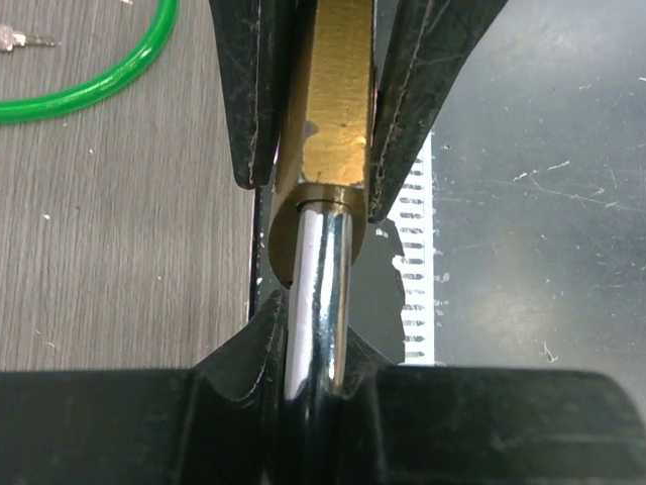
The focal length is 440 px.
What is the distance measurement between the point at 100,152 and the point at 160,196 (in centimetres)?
4.7

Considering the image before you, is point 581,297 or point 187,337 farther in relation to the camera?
point 581,297

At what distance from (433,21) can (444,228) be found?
27.5 centimetres

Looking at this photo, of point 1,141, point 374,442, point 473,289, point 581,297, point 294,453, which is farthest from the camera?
point 581,297

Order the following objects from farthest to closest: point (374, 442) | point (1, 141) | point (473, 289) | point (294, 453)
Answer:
1. point (473, 289)
2. point (1, 141)
3. point (294, 453)
4. point (374, 442)

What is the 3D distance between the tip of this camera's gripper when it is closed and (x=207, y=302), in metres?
0.14

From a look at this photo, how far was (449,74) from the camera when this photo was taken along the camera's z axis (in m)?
0.07

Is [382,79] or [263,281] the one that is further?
[263,281]

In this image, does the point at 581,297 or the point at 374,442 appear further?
the point at 581,297

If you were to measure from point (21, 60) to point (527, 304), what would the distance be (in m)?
0.39

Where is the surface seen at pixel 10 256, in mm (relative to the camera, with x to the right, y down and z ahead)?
(-187, 8, 252)

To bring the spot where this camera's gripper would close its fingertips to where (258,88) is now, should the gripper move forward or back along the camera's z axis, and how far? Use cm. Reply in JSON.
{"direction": "back", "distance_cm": 7.6}

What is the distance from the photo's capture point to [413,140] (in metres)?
0.08

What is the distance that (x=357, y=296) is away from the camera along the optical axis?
301mm

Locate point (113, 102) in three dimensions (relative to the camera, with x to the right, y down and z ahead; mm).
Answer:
(-138, -92, 281)

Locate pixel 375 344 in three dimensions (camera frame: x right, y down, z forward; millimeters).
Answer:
(36, 69, 299)

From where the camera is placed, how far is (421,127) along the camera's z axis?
0.07 meters

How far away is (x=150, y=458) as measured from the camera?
0.099ft

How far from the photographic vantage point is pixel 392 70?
0.224 ft

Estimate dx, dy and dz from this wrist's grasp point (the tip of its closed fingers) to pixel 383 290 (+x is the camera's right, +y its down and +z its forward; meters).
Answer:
(0.051, 0.015, 0.157)

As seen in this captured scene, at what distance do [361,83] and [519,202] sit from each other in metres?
0.31

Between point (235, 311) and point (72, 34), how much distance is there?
0.698 ft

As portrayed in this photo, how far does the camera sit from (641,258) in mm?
367

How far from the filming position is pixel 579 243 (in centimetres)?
35.4

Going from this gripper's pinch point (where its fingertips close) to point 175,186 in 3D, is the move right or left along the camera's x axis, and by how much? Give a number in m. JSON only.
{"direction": "left", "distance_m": 0.088}

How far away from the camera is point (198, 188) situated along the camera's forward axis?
28.6 centimetres

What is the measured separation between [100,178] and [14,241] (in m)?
0.06
